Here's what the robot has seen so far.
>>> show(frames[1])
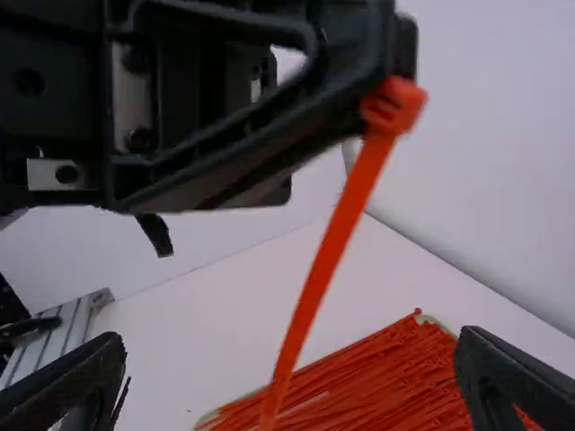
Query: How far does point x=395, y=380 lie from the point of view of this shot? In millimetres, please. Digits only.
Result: 444
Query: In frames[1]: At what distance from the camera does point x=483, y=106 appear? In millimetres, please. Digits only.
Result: 493
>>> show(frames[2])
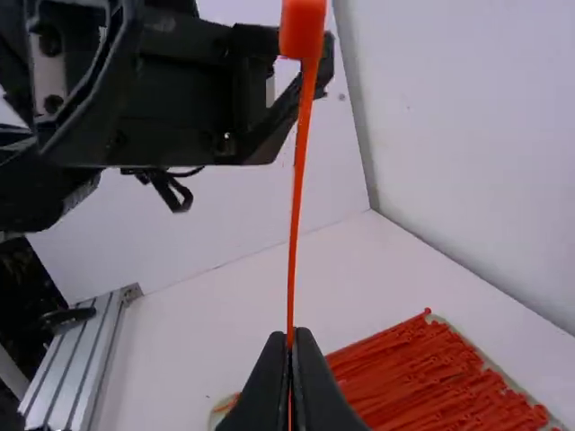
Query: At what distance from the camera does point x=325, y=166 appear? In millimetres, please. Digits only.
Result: 876
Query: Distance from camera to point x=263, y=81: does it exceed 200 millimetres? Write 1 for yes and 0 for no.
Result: 0
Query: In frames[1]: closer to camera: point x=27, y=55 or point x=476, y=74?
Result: point x=27, y=55
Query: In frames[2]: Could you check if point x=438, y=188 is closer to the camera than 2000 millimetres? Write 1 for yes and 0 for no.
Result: 1
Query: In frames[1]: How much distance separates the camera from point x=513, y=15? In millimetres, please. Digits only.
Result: 414
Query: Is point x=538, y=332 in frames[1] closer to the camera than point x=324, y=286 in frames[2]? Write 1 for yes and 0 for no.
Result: 1
